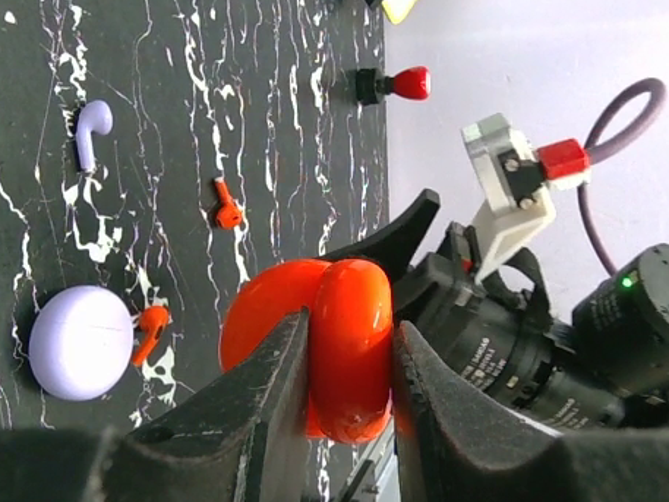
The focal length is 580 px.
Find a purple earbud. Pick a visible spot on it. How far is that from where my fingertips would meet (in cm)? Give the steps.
Where the fingertips would meet: pixel (349, 330), depth ≈ 14.9 cm
Purple earbud: pixel (95, 120), depth ≈ 25.6 cm
Ahead = object depth - fingertip depth = 25.6 - 14.9 = 10.7 cm
Right of the fingertips ≈ -11.5 cm
Down from the fingertips ≈ -8.0 cm
Distance = √(ahead² + right² + down²) = √(10.7² + (-11.5)² + (-8.0)²) = 17.6 cm
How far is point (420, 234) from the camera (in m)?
0.331
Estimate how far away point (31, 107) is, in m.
0.234
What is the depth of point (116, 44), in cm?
28.0
